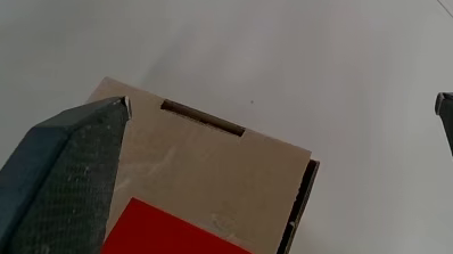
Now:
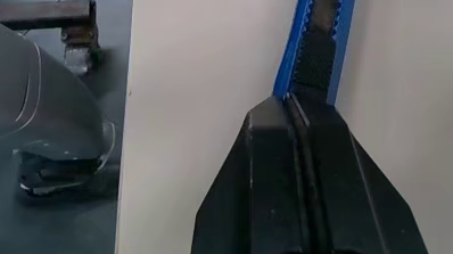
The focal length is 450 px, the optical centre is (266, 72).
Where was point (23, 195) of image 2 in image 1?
out of view
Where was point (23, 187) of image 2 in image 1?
out of view
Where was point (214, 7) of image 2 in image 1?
out of view
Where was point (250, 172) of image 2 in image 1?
on the gripper
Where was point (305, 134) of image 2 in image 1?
on the gripper
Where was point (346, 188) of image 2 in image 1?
on the gripper
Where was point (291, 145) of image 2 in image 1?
on the gripper
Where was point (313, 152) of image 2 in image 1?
on the gripper
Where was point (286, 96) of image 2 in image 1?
on the gripper
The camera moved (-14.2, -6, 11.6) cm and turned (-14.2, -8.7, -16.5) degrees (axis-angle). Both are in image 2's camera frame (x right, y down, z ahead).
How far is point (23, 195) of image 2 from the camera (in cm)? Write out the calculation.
In image 1: out of view, so can't triangulate
Depth by eye ≈ 74.0 cm
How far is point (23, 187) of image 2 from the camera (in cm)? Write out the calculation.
In image 1: out of view, so can't triangulate
Depth by eye ≈ 72.0 cm
